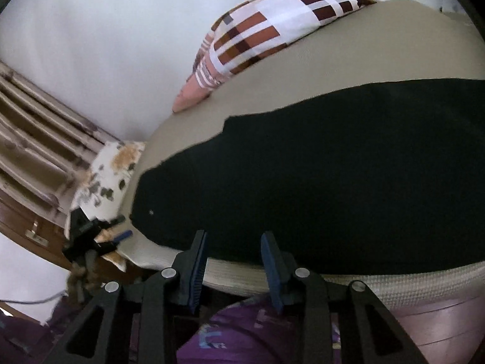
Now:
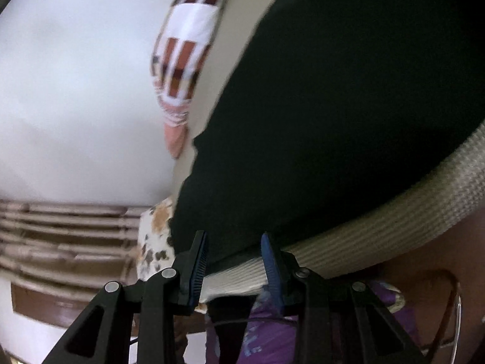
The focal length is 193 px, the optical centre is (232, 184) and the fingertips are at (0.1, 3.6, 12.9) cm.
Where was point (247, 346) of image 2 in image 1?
[204, 338]
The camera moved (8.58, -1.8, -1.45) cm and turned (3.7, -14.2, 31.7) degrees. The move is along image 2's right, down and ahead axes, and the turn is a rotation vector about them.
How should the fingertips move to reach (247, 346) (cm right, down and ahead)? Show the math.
In image 1: (204, 338)
Lens distortion: too large to triangulate
Depth by eye ≈ 15.5 cm
Right of the camera ≈ 1.6 cm
Down from the camera ≈ 17.8 cm
Offset = (right, down, depth) − fingertips = (1.6, 17.8, 15.5) − (0.1, 3.6, 12.9) = (1.5, 14.2, 2.6) cm
Between the fingers? no
